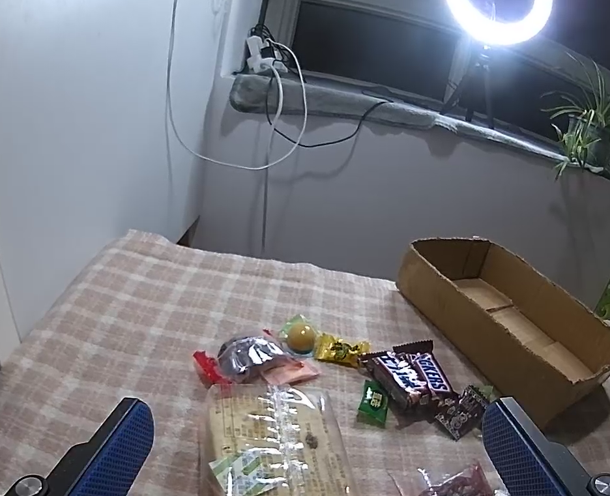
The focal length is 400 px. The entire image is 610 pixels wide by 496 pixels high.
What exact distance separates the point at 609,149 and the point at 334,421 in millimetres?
879

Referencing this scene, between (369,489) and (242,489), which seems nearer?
(242,489)

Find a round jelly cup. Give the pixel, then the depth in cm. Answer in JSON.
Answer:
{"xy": [300, 338], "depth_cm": 34.5}

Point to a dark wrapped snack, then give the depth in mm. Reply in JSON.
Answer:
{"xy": [248, 358], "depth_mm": 290}

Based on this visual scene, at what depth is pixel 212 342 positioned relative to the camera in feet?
1.09

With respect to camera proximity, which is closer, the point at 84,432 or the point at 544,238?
the point at 84,432

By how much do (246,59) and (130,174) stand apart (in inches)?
23.13

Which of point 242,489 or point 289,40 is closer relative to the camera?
point 242,489

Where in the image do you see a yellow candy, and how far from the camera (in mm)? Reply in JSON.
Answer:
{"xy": [339, 351], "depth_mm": 341}

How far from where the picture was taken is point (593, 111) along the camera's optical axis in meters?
0.69

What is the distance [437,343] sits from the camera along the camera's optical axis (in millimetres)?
384

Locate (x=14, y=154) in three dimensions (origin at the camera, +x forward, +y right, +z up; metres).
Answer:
(0.253, -0.231, 0.081)

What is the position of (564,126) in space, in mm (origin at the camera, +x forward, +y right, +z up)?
(830, 647, 326)

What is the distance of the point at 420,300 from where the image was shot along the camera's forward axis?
1.397 ft

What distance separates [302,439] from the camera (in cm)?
21.7

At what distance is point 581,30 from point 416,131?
4.124 feet

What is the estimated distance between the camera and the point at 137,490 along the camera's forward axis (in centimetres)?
19.4

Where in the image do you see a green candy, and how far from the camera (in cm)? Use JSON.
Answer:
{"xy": [375, 403], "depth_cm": 29.3}

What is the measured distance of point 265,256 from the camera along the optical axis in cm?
90.9

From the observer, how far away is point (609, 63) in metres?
1.25

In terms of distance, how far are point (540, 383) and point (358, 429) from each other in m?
0.16
